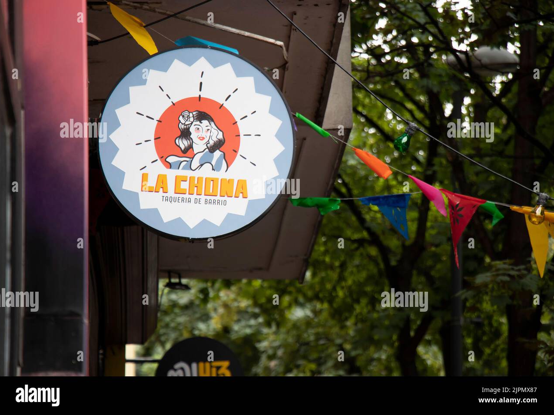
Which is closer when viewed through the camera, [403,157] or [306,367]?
[403,157]

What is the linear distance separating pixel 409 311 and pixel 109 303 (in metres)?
5.28

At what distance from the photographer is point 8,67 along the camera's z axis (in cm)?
328

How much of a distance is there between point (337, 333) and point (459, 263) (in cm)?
476

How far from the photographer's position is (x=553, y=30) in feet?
32.6

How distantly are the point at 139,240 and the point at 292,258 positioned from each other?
330cm

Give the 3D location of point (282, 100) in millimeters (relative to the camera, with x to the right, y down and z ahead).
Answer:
(35, -663, 4809)

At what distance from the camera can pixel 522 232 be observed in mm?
9940

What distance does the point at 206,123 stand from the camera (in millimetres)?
4714

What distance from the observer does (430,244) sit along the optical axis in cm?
1331

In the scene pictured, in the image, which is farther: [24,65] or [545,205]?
[545,205]

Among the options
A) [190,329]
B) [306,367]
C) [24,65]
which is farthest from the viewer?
[190,329]

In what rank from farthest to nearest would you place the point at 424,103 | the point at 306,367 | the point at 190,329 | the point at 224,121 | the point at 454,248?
the point at 190,329, the point at 306,367, the point at 424,103, the point at 454,248, the point at 224,121

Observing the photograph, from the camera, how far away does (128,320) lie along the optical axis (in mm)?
10670

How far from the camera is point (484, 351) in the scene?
1404 centimetres

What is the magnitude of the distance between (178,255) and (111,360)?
2.61m

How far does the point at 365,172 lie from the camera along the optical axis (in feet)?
47.3

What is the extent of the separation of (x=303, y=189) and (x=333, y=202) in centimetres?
257

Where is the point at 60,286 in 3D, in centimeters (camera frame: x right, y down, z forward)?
(-100, 36, 359)

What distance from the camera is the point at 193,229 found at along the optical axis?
448 centimetres

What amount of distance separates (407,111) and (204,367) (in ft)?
17.2

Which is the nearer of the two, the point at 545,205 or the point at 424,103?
the point at 545,205

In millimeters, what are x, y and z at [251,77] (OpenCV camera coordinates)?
(-158, -804, 4805)
